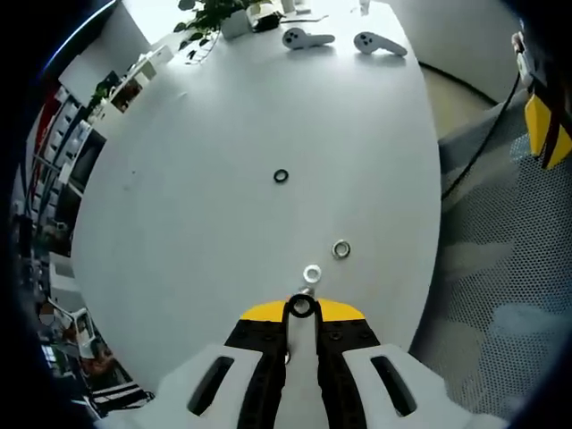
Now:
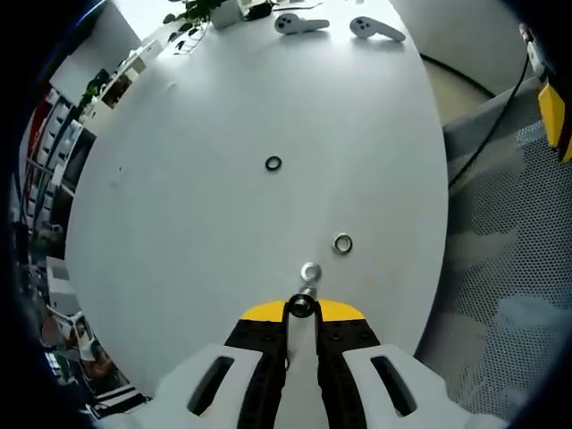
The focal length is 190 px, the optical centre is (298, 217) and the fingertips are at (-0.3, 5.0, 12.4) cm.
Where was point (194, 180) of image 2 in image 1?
[205, 187]
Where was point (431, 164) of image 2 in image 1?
[425, 177]
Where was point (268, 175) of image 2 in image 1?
[275, 186]
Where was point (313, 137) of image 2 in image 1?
[317, 150]
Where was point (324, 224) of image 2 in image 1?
[325, 232]
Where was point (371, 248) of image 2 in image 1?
[368, 255]
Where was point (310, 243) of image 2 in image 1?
[312, 249]
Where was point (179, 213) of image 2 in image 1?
[190, 217]
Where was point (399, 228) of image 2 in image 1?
[393, 237]
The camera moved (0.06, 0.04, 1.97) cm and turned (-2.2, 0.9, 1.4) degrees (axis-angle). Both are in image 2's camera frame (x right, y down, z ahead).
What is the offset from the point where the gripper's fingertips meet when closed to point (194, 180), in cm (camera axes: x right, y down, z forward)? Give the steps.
Same point in image 1: (205, 187)
Lens distortion: too large to triangulate
Estimated depth: about 22.2 cm
Right of the camera: about -13.8 cm
Down from the camera: about -4.9 cm
From the fingertips = (right, down, depth) - fingertips = (-13.8, -4.9, 22.2) - (-0.3, 5.0, 12.4) = (-13.5, -9.9, 9.8) cm
Would the fingertips close on that exact spot? no
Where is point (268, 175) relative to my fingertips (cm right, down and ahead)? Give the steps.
Same point in image 1: (275, 186)
Lens distortion: small
With the camera's turn undone = (275, 186) rotated by (2.2, -0.9, -1.4) degrees = (271, 179)
Disparity in y = 179 - 175 = 4 px, too small to triangulate
Estimated depth: about 20.5 cm
Right of the camera: about -3.3 cm
Down from the camera: about -4.7 cm
From the fingertips = (right, down, depth) - fingertips = (-3.3, -4.7, 20.5) - (-0.3, 5.0, 12.4) = (-3.0, -9.7, 8.1) cm
Would the fingertips close on that exact spot? no
